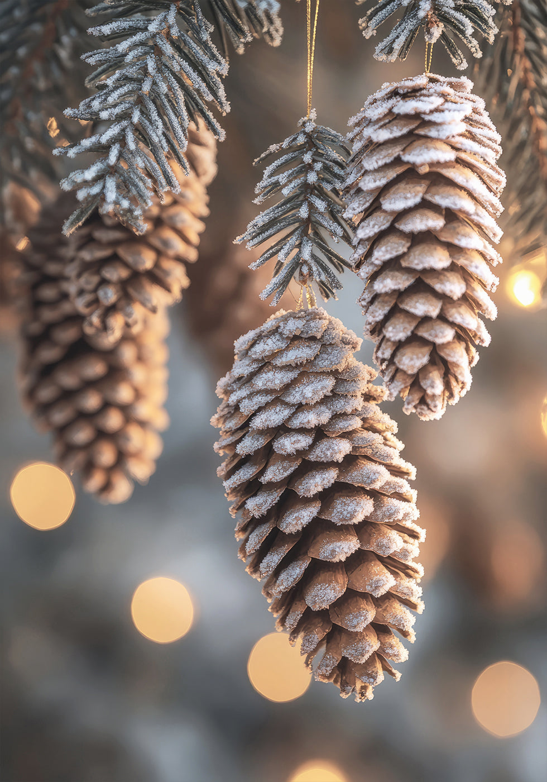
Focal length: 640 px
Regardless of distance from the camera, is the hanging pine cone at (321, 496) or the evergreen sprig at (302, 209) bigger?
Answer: hanging pine cone
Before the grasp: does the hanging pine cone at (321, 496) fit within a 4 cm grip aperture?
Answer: no
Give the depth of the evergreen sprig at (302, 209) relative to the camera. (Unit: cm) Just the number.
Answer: 18.4
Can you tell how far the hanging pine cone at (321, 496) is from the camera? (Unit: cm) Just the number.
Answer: 18.4
